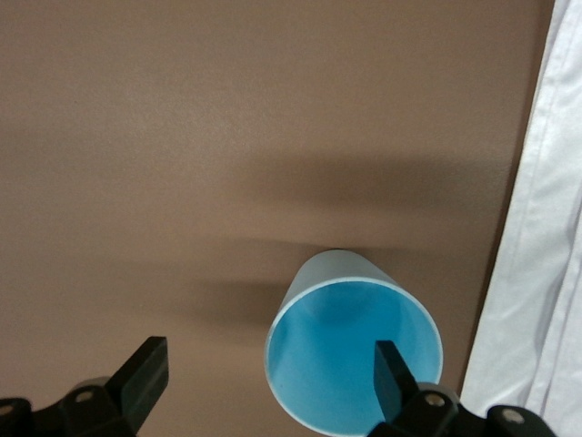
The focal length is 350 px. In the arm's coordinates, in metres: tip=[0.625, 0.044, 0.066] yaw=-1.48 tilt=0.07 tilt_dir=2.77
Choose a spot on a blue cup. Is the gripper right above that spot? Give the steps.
Blue cup: pixel (342, 305)
Going straight down, the gripper lands at: (271, 355)
Error right in the image: about 0.040 m
Error up in the image: about -0.005 m (as if seen from straight overhead; perspective puts the point's pixel above the landing spot)
Image right, in the arm's axes = (cos(yaw), sin(yaw)) = (cos(-1.48), sin(-1.48)) = (0.091, -0.996)
Image up, in the arm's axes = (-sin(yaw), cos(yaw)) = (0.996, 0.091)
Move = error right * image right + error up * image up = 0.040 * (0.091, -0.996) + (-0.005) * (0.996, 0.091) = (-0.001, -0.040) m
New position = tip + move = (0.625, 0.044) + (-0.001, -0.040) = (0.624, 0.004) m
Length of the move = sqrt((-0.001)^2 + (-0.040)^2) = 0.040 m
Lined up (within 0.02 m)? 0.040 >= 0.02, so no
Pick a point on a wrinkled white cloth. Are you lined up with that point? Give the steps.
Wrinkled white cloth: pixel (526, 354)
Going straight down, the gripper lands at: (271, 355)
Error right in the image: about 0.162 m
Error up in the image: about -0.040 m
Image right, in the arm's axes = (cos(yaw), sin(yaw)) = (cos(-1.48), sin(-1.48)) = (0.091, -0.996)
Image up, in the arm's axes = (-sin(yaw), cos(yaw)) = (0.996, 0.091)
Move = error right * image right + error up * image up = 0.162 * (0.091, -0.996) + (-0.040) * (0.996, 0.091) = (-0.025, -0.165) m
New position = tip + move = (0.625, 0.044) + (-0.025, -0.165) = (0.600, -0.121) m
Length of the move = sqrt((-0.025)^2 + (-0.165)^2) = 0.167 m
Lined up (within 0.02 m)? 0.167 >= 0.02, so no
